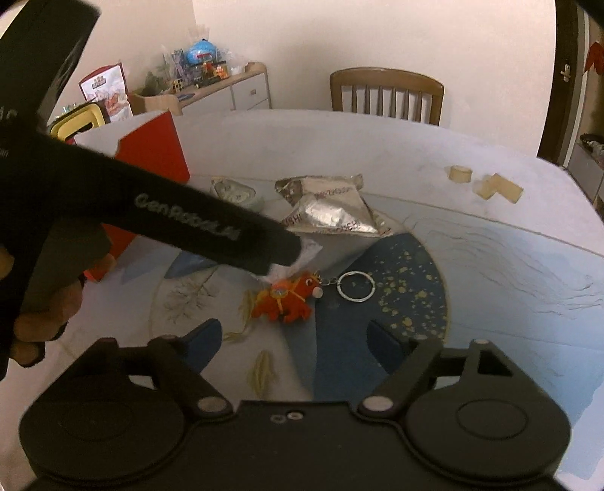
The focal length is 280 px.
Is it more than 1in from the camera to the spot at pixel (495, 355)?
Yes

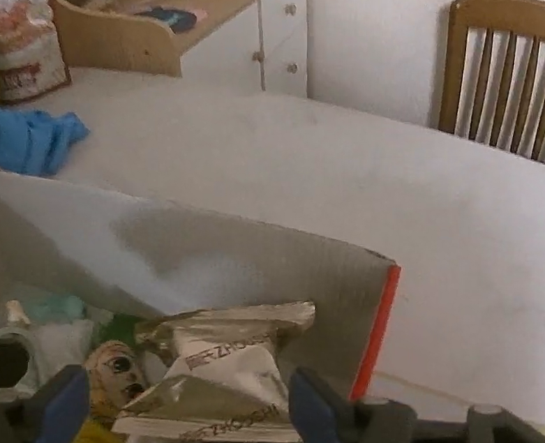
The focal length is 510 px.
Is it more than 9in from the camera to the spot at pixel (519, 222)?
Yes

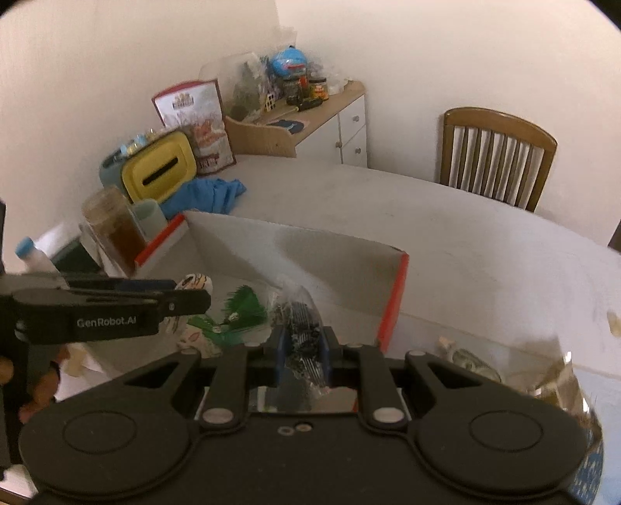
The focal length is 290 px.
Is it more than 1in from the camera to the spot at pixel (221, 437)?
Yes

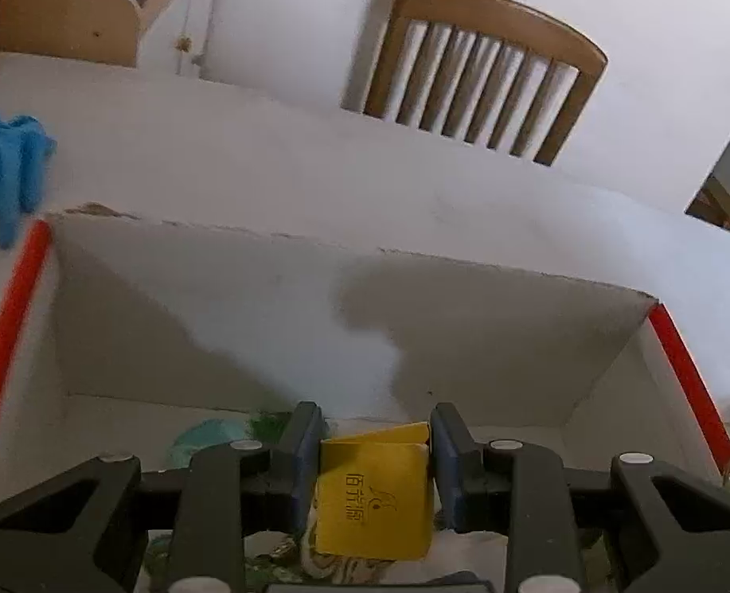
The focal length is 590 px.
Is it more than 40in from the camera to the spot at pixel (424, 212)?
No

